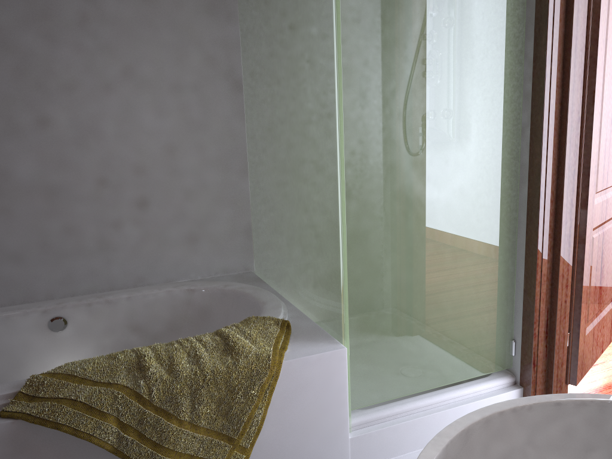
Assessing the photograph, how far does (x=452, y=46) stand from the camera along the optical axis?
175 cm

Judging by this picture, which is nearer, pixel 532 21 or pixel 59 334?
pixel 532 21

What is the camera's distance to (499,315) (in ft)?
6.65

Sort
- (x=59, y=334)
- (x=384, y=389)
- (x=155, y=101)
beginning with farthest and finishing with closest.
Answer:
1. (x=155, y=101)
2. (x=59, y=334)
3. (x=384, y=389)

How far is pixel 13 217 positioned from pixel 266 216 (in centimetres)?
106

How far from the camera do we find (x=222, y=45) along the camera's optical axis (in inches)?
95.4

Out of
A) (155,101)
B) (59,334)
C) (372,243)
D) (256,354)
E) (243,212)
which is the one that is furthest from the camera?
(243,212)

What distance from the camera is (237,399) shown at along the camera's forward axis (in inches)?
61.2

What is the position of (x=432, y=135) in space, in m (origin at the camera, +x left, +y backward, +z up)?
(-0.42, -1.78, 0.32)

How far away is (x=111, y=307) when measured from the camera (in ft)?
7.33

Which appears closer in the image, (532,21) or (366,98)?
(366,98)

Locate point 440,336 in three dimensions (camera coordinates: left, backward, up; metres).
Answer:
(-0.49, -1.93, -0.39)

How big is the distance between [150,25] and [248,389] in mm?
1619

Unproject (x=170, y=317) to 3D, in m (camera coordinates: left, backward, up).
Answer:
(0.59, -2.33, -0.39)

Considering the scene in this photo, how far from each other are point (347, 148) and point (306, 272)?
56 centimetres

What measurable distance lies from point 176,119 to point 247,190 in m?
0.47

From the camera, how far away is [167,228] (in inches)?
97.1

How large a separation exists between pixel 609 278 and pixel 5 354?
2.52 metres

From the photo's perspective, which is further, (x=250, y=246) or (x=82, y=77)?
(x=250, y=246)

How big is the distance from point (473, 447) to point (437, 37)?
1.48 m

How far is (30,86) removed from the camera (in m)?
2.16

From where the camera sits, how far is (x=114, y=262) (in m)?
2.40

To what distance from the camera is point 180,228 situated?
8.17ft
